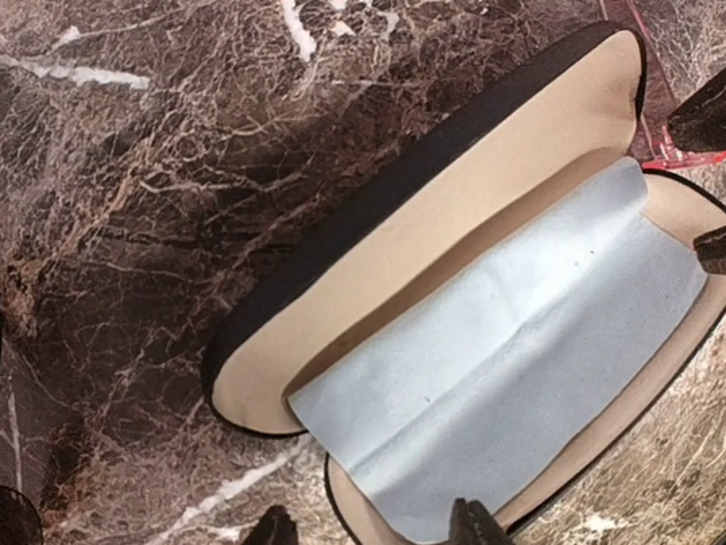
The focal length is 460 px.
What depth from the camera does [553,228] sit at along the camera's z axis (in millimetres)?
135

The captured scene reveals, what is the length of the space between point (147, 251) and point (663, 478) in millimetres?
230

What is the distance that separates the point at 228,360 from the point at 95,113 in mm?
103

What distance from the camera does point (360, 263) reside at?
0.331 ft

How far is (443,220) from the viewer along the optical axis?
4.40 inches

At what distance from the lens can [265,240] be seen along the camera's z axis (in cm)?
14.1

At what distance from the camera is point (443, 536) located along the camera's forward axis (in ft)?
0.373

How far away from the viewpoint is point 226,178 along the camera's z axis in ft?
0.456

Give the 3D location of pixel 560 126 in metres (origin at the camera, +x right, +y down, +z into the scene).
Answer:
(0.053, -0.039, 0.113)

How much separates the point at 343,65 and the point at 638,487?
208mm

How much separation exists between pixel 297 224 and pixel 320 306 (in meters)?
0.047

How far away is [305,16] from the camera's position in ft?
0.457

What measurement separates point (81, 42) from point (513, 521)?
8.08 inches

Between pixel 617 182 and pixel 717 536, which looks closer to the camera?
pixel 617 182

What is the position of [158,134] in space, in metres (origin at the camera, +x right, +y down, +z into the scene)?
(-0.066, -0.045, 0.136)

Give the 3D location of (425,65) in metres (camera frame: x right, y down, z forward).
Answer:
(0.021, -0.070, 0.145)

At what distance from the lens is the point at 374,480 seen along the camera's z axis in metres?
0.129

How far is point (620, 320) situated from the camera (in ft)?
0.430

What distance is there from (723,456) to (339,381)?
8.00 inches

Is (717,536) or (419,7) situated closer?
(419,7)
